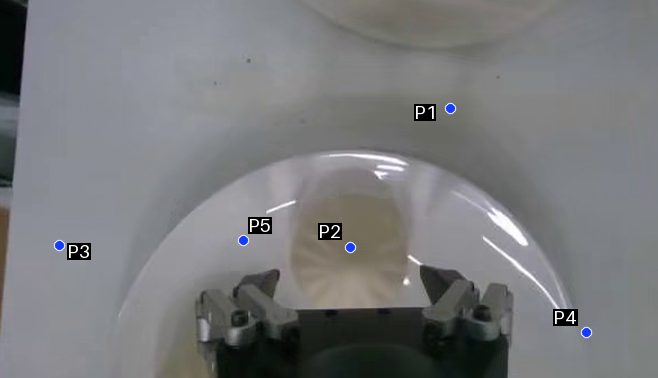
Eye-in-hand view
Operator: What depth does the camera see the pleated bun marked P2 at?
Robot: Roughly 255 millimetres.
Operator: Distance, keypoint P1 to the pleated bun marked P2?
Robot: Roughly 131 millimetres.
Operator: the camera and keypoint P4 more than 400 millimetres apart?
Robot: No.
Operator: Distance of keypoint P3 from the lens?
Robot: Roughly 267 millimetres.
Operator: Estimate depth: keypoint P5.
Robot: Roughly 258 millimetres.
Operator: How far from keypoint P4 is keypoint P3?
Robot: Roughly 393 millimetres.
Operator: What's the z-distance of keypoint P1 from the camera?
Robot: Roughly 283 millimetres.
